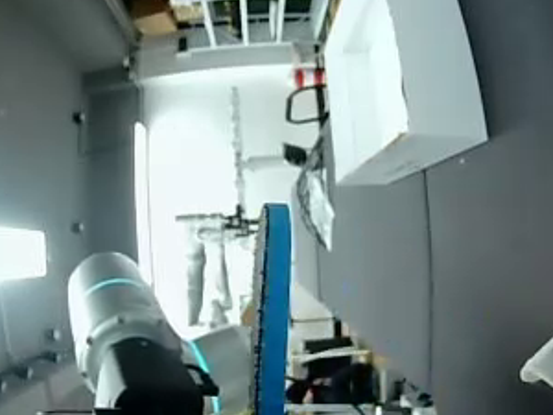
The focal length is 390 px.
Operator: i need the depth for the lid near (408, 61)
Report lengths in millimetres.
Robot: Approximately 380 millimetres.
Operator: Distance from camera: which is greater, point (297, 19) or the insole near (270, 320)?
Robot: Point (297, 19) is more distant.
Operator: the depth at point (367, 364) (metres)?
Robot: 2.493 metres from the camera.
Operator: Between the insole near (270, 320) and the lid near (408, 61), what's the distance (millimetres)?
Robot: About 370 millimetres.
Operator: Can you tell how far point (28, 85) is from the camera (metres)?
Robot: Looks like 3.371 metres.
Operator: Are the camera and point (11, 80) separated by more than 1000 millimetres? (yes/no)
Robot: Yes.
